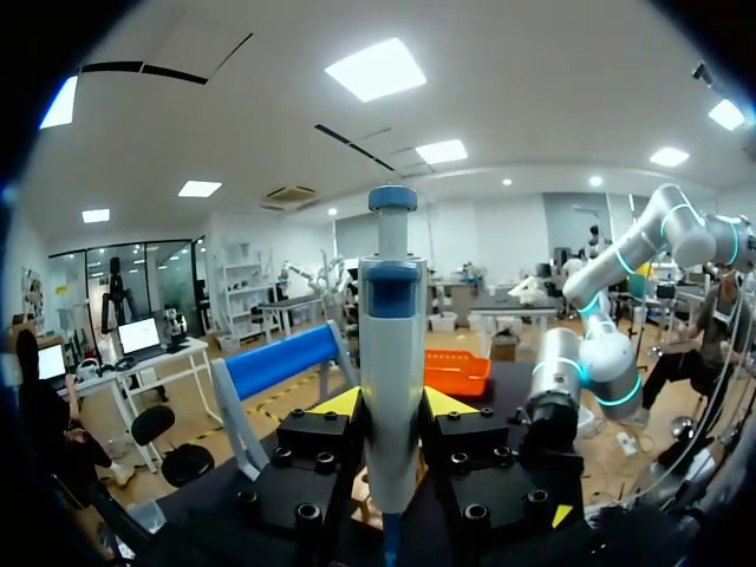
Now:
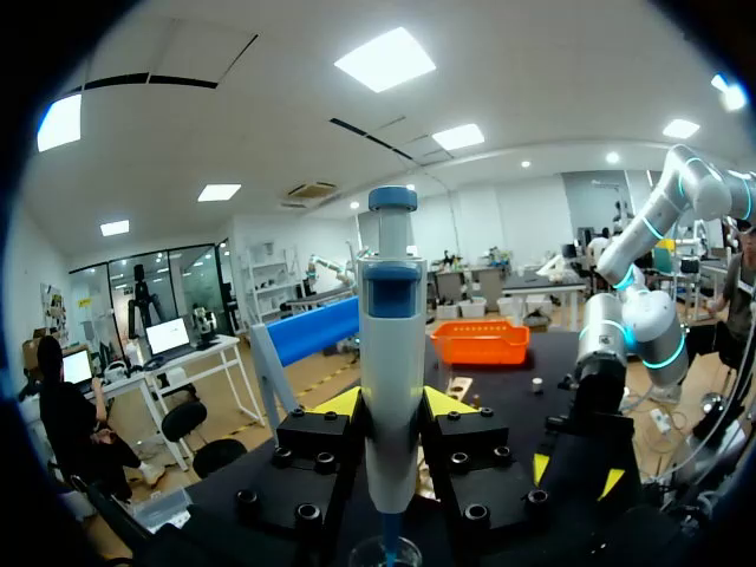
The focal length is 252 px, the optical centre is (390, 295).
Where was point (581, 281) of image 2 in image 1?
[552, 304]
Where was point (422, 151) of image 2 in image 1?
[404, 163]
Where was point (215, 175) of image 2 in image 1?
[197, 172]
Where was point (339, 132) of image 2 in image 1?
[323, 139]
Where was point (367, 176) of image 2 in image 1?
[348, 184]
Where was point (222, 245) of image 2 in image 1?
[199, 241]
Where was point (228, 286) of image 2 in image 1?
[202, 283]
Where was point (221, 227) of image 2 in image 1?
[199, 223]
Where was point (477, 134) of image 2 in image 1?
[461, 149]
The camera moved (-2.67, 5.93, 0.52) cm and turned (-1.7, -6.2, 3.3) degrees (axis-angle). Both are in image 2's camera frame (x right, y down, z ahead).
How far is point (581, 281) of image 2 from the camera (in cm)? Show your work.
Match in image 1: (552, 304)
Lens distortion: too large to triangulate
Depth ≈ 154.7 cm
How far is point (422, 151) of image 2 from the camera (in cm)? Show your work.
Match in image 1: (404, 163)
Lens distortion: too large to triangulate
Depth ≈ 323.0 cm
